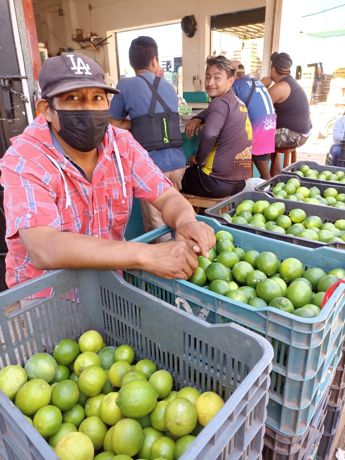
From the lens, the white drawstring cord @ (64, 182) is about 5ft away.
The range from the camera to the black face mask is 5ft.
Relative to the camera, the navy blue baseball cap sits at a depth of 5ft.
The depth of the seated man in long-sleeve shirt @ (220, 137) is 9ft.
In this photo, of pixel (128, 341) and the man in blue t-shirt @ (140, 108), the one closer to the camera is pixel (128, 341).
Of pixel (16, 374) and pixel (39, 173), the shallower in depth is pixel (16, 374).
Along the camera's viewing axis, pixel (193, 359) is 4ft out.
